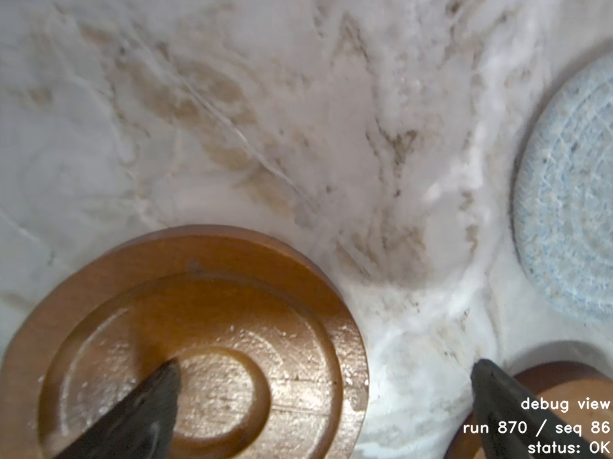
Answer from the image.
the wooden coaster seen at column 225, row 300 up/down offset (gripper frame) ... Up by 23 mm
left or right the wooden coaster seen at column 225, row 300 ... Left
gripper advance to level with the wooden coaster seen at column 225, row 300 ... 10 mm
